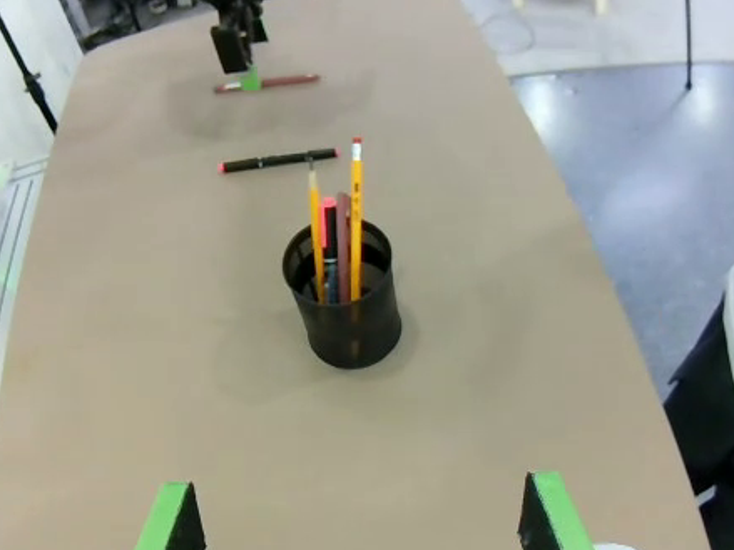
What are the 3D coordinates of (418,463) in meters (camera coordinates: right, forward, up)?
(0.040, 0.446, -0.144)

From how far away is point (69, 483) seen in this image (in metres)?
0.463

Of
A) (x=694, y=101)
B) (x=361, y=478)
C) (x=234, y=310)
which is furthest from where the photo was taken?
(x=694, y=101)

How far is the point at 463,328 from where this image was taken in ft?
1.677

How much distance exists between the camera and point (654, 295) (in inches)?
62.10

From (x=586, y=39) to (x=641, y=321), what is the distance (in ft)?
4.521

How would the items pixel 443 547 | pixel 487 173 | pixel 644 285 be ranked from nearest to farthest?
pixel 443 547 → pixel 487 173 → pixel 644 285

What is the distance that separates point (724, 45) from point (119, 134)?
101.71 inches

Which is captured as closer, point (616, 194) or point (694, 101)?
point (616, 194)

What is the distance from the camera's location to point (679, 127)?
1.964 m

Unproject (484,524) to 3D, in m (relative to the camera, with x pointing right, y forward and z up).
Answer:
(0.087, 0.411, -0.181)

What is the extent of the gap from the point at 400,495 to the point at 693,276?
4.907 ft

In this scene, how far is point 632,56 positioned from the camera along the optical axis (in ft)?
7.309

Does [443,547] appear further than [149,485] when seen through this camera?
No

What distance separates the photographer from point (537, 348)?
0.491 m

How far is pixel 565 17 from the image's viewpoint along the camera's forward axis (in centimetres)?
242.4

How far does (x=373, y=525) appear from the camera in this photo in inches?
16.58

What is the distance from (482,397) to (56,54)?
6.685 feet

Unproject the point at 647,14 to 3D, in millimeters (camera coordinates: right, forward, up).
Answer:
(1294, 2424, 1223)

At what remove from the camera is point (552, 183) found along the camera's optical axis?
59.9 cm

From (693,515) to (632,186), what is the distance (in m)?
1.622

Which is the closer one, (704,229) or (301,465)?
(301,465)

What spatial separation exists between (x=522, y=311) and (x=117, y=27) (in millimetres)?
2814
